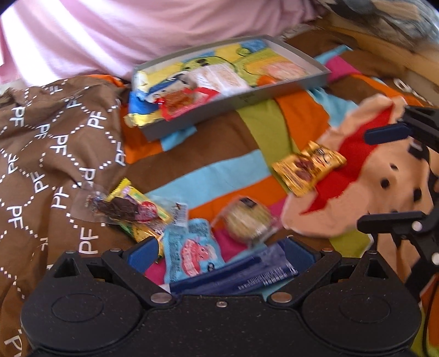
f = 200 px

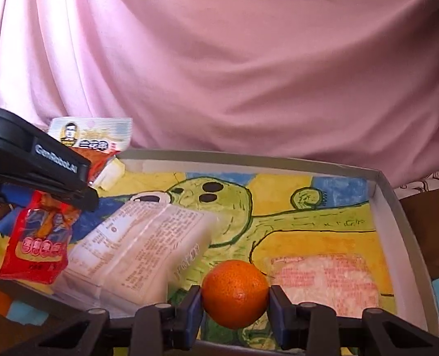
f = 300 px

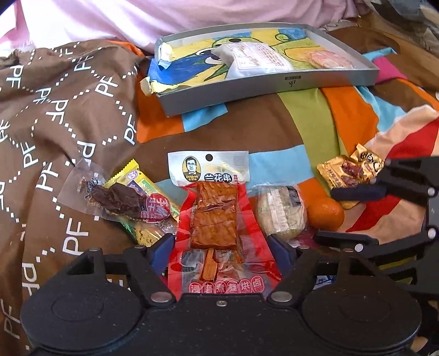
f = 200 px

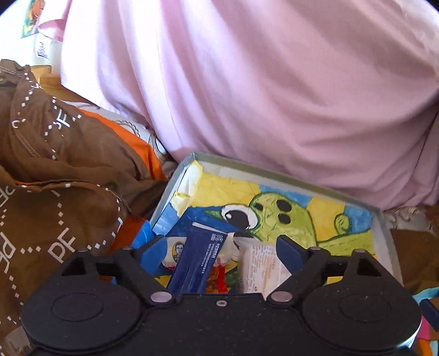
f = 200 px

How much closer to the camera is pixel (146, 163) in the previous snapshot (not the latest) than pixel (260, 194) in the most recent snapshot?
3.6 inches
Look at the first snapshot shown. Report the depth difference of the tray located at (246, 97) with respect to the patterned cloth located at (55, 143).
3.0 inches
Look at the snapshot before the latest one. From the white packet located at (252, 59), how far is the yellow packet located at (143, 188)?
8.6 inches
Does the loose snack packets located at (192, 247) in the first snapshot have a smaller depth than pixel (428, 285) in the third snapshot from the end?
no
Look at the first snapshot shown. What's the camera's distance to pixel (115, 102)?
11.2 inches
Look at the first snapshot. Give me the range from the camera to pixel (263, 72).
13.5 inches
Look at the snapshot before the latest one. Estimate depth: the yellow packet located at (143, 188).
7.2 inches
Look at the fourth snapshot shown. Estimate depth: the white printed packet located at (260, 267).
7.7 inches
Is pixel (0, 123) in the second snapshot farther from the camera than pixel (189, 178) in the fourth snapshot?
no
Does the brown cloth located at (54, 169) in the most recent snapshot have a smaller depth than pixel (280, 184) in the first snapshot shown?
yes
